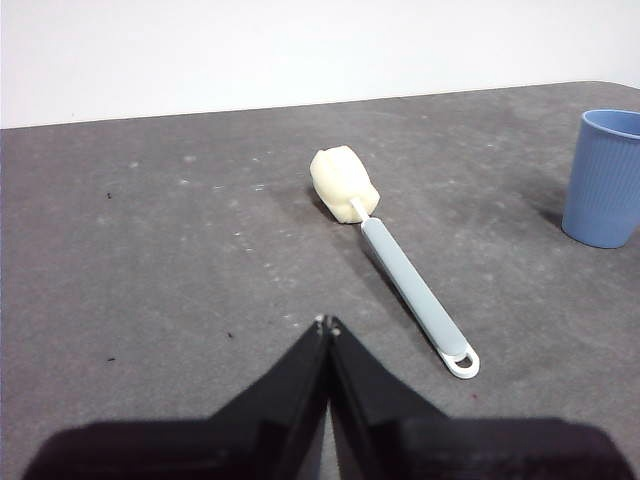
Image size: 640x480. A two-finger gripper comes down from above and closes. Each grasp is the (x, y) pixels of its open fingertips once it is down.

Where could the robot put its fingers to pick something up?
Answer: [[367, 294], [437, 280]]

